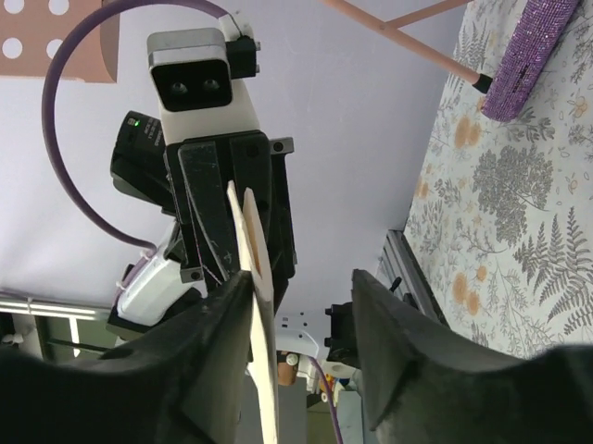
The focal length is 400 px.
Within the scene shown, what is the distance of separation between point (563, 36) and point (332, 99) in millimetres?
430

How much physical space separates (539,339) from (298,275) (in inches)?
24.33

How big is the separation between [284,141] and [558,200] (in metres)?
0.260

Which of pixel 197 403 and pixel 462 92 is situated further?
pixel 462 92

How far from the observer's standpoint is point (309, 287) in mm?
944

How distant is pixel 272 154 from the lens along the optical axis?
0.253 m

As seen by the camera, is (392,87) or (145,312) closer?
(145,312)

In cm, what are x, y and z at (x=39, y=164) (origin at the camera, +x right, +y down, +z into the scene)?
(-52.4, -11.8, 82.0)

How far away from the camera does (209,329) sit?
91 millimetres

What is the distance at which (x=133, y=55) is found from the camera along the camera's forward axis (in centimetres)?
71.8

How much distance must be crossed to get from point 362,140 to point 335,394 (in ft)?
2.343

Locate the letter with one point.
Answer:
(252, 268)

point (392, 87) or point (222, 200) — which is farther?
point (392, 87)

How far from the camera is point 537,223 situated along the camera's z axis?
0.373 m

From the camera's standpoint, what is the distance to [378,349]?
0.345ft

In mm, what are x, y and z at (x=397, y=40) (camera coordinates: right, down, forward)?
(116, -211, 462)

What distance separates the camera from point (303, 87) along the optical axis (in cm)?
74.4

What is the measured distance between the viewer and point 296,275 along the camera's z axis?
0.929 m
